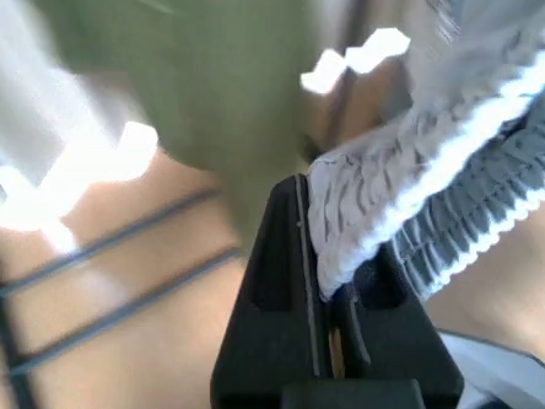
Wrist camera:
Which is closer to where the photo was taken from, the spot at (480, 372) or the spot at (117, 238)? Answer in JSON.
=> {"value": "spot at (480, 372)"}
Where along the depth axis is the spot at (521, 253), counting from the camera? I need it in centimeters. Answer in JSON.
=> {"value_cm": 89.8}
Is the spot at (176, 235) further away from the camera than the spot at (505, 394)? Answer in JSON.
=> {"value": true}
